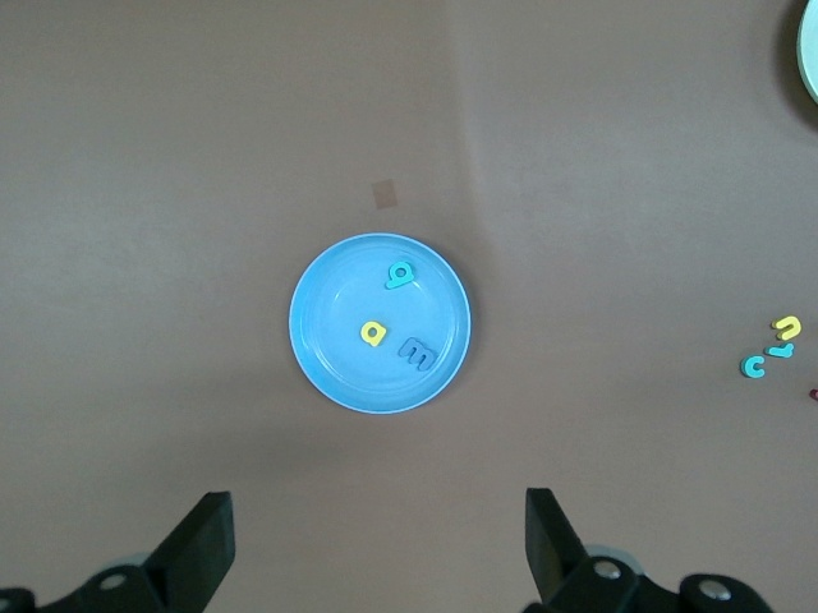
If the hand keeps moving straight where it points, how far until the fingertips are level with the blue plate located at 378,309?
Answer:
15.5 in in the pointing direction.
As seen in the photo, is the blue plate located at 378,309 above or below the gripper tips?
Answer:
The blue plate located at 378,309 appears above the gripper tips in the photo.
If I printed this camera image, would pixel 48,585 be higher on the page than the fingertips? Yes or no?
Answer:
No.
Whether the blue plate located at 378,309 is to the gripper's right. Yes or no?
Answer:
no
